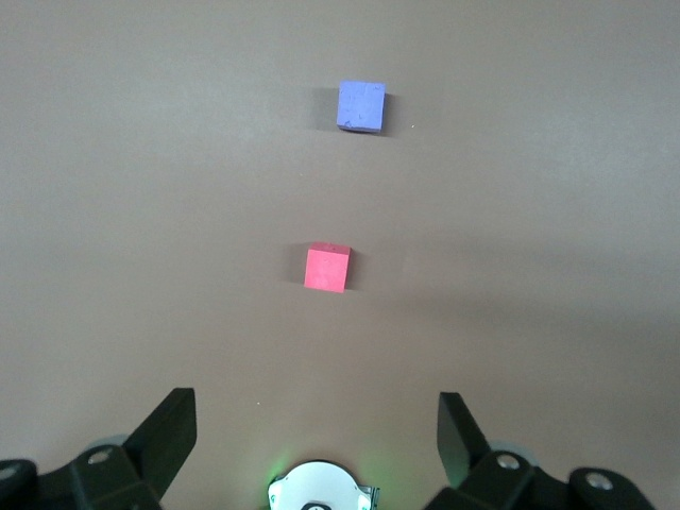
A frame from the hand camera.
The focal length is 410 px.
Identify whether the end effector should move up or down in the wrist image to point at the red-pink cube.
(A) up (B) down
(A)
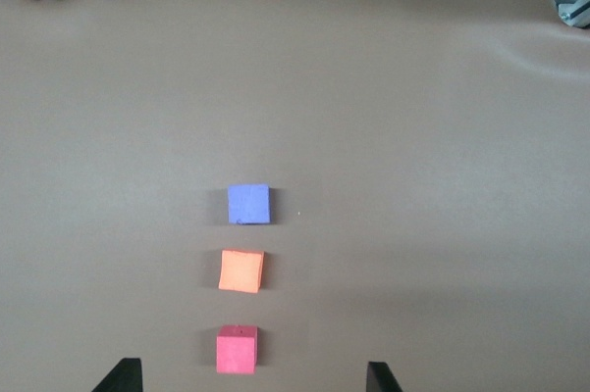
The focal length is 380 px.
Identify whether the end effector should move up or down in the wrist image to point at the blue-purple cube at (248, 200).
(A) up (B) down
(A)
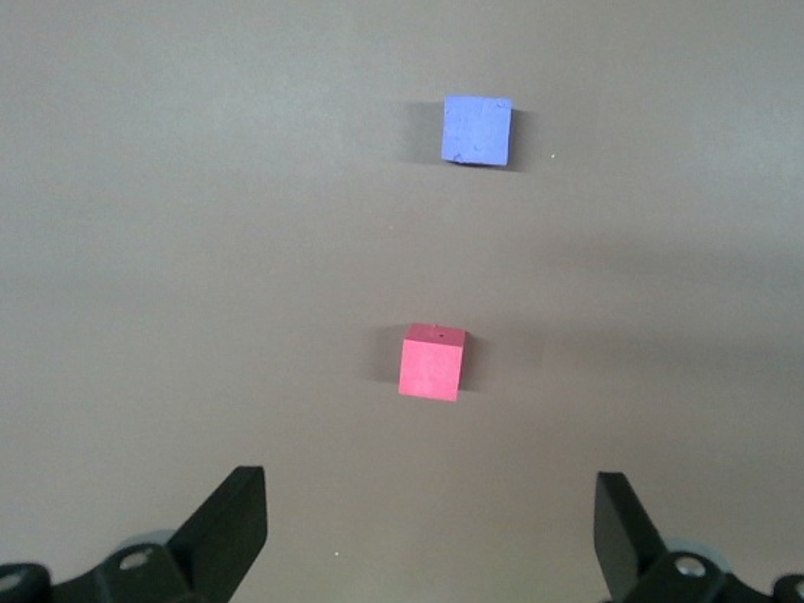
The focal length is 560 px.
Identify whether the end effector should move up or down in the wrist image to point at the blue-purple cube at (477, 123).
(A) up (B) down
(A)
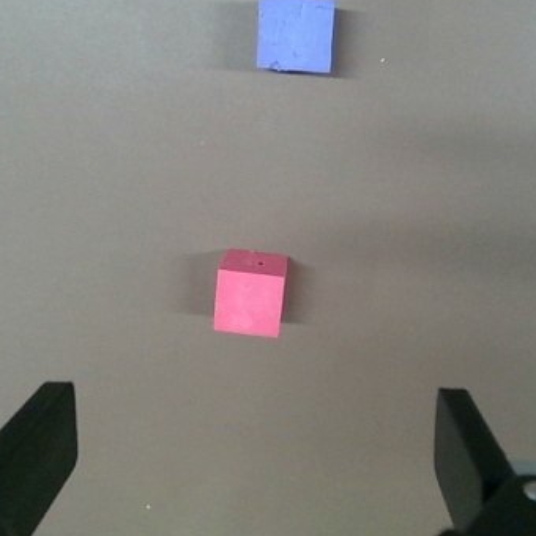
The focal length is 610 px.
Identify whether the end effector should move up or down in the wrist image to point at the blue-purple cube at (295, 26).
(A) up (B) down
(A)
